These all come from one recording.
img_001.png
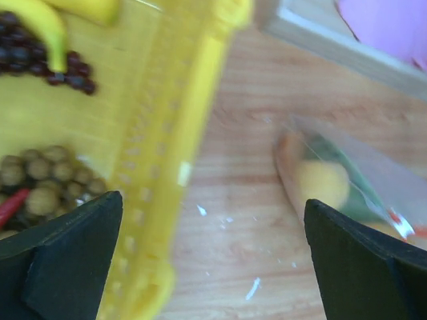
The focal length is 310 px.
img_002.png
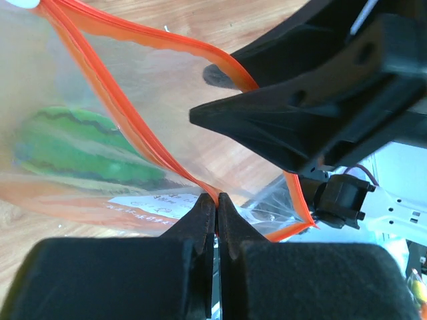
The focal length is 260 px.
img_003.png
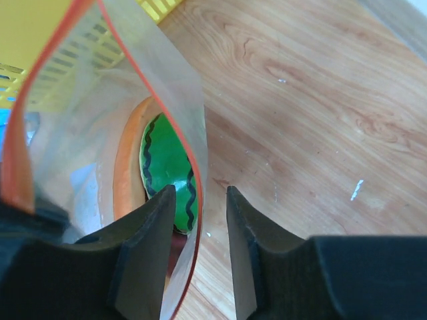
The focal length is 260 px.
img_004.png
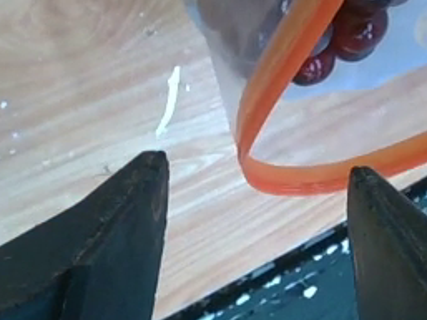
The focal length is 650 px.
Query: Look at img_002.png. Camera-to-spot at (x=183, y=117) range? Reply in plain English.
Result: Around 38.3 centimeters.
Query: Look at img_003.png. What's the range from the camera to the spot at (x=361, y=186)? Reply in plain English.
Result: Its depth is about 29.2 centimeters.
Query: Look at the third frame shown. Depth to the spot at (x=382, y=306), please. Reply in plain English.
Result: About 2.8 centimeters from the camera.
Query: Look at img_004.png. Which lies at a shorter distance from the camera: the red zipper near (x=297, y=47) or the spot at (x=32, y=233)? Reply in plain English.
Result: That's the spot at (x=32, y=233).
